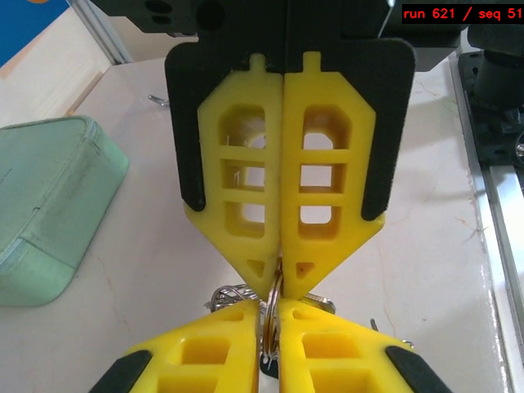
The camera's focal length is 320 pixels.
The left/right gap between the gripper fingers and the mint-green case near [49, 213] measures 252 millimetres to the left.
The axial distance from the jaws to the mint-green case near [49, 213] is 256 millimetres.
